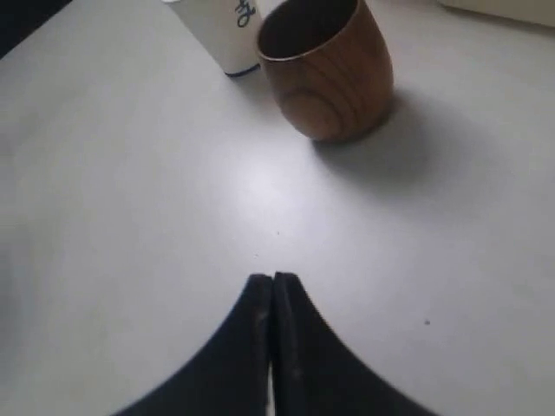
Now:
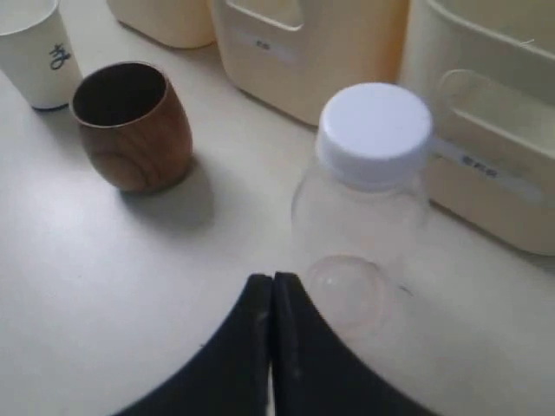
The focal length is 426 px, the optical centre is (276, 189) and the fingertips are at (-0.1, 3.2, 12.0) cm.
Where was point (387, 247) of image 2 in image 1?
out of view
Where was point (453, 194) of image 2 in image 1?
out of view
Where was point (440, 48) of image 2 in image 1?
out of view
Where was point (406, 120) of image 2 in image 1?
out of view
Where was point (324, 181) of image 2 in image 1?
out of view
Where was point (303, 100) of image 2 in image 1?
[544, 2]
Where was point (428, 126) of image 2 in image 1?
out of view
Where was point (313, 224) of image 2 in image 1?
out of view
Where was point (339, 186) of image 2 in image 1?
out of view
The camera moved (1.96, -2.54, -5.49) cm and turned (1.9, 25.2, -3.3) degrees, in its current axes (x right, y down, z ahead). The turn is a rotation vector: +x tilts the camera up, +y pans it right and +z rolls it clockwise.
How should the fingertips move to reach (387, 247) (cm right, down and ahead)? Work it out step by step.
Match in image 1: out of view, so can't triangulate
Estimated depth ≈ 18.7 cm
Right of the camera = (x − centre x) × depth ÷ focal length = (387 − 276) × 18.7 ÷ 426 = 4.9 cm
Down from the camera = (y − centre y) × depth ÷ focal length = (247 − 189) × 18.7 ÷ 426 = 2.5 cm
Offset = (right, down, depth) − fingertips = (4.9, 2.5, 18.7) − (-0.1, 3.2, 12.0) = (5.0, -0.7, 6.7) cm
Between the fingers? no
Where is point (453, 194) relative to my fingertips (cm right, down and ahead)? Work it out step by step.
Match in image 1: out of view, so can't triangulate
Estimated depth ≈ 28.2 cm
Right of the camera = (x − centre x) × depth ÷ focal length = (453 − 276) × 28.2 ÷ 426 = 11.7 cm
Down from the camera = (y − centre y) × depth ÷ focal length = (194 − 189) × 28.2 ÷ 426 = 0.3 cm
Offset = (right, down, depth) − fingertips = (11.7, 0.3, 28.2) − (-0.1, 3.2, 12.0) = (11.8, -2.9, 16.2) cm
Between the fingers? no
